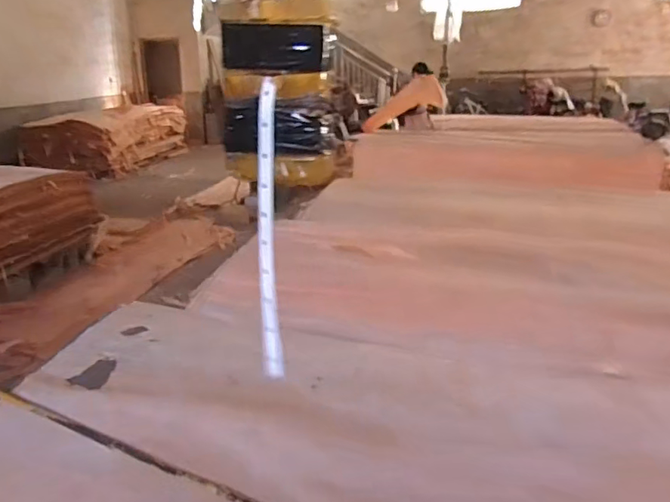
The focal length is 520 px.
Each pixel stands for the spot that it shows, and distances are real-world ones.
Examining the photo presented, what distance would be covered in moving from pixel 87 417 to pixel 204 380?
270mm

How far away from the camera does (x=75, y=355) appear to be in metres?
1.43

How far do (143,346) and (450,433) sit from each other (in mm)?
842

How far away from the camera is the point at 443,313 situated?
2395 millimetres

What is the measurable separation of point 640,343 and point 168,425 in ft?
5.82

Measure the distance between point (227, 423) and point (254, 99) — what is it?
31.60 inches

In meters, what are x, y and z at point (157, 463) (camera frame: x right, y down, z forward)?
(-0.347, 0.413, 1.004)

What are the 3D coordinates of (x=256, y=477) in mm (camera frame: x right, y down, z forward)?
(-159, 447, 1047)

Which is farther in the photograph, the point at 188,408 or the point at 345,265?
the point at 345,265

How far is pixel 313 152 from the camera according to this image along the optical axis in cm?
57.6

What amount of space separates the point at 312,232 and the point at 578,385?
5.731 ft

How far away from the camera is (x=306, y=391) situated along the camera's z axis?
4.057ft

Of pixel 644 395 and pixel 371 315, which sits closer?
pixel 644 395

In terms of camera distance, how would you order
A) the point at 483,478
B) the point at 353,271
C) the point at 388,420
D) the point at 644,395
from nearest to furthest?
the point at 483,478
the point at 388,420
the point at 644,395
the point at 353,271

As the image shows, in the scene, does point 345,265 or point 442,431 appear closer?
point 442,431

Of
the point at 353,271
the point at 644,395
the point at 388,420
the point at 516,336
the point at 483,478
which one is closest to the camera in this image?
the point at 483,478

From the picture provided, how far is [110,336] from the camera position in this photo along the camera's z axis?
151.8 cm

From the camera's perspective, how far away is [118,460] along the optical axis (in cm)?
101.6

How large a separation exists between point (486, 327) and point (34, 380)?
1.71m

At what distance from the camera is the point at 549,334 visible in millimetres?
2194

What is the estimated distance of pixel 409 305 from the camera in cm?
247.6

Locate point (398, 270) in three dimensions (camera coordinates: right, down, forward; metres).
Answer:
(0.311, 0.098, 2.750)

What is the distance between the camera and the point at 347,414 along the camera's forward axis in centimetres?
117.2
